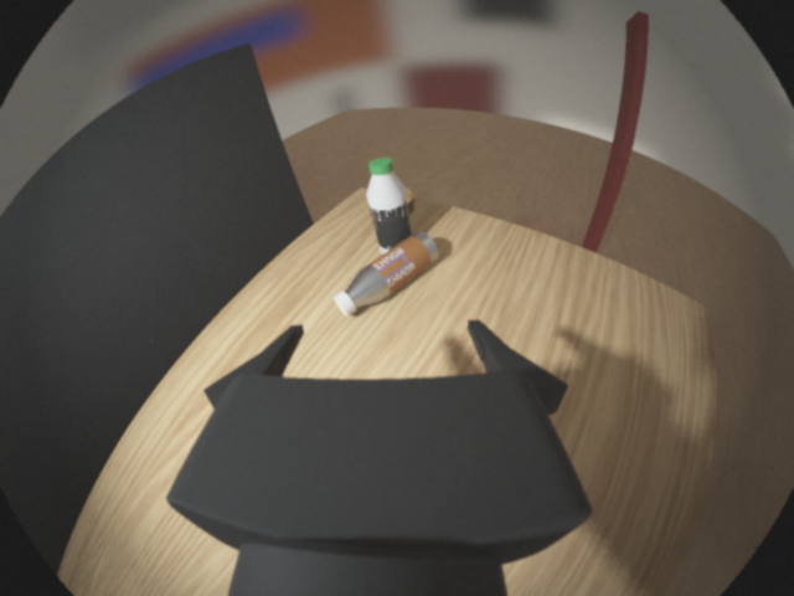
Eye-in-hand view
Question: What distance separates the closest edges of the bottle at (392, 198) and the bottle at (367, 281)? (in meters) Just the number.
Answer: 0.008

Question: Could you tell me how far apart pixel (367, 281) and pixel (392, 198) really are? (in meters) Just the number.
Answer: 0.114

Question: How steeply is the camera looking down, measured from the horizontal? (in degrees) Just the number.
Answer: 50

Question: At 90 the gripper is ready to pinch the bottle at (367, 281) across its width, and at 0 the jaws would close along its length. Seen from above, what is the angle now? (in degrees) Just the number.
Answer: 39

